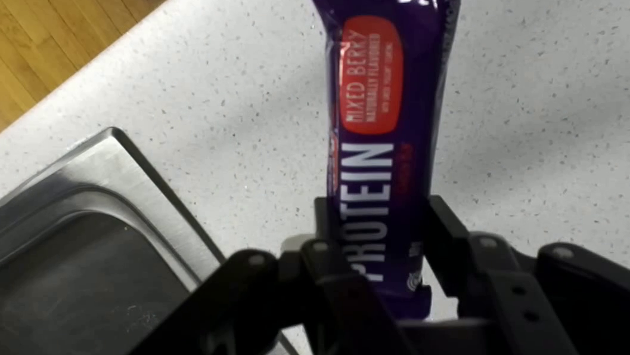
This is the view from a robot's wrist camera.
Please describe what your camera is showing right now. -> A black gripper is at a purple mixed berry protein bar over a pale speckled counter, with a metal sink edge and some wood flooring off to the left.
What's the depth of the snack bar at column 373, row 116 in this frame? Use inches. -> Approx. 5.5 inches.
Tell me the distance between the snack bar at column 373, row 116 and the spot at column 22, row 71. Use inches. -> Approx. 56.1 inches.
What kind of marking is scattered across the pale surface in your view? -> Small dark speckles
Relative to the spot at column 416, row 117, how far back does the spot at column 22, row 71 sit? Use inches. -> Approx. 43.0 inches.
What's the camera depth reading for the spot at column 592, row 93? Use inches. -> Approx. 10.7 inches.
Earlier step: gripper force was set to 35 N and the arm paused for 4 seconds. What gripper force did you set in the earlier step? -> The gripper force was set to 35 N.
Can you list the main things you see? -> Protein bar, countertop, metal sink, wood floor, black gripper
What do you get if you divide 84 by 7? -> 12
